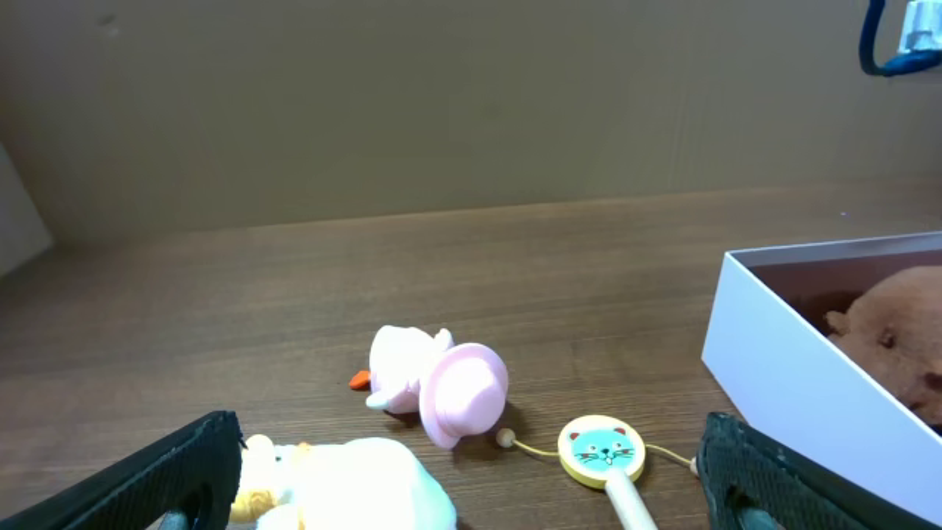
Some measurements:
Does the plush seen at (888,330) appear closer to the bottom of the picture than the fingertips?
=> no
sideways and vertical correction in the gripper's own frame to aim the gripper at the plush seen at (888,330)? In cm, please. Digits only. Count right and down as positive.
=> 23.9, 8.0
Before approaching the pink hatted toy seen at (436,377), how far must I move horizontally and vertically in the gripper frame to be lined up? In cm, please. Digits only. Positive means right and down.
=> -2.1, 11.0
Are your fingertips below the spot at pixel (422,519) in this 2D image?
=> no
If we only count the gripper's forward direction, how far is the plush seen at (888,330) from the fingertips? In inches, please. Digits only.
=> 6.2
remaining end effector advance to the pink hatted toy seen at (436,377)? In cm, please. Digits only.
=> 15.2
